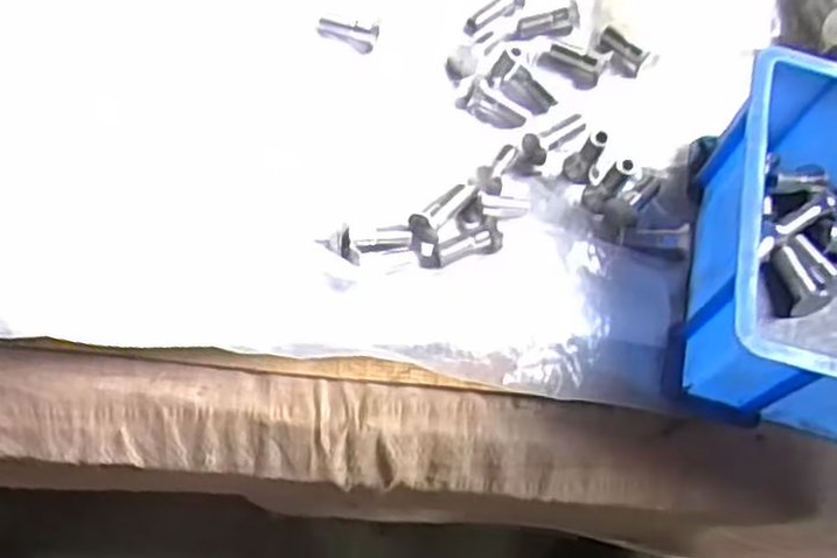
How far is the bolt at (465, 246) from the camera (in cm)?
41.0
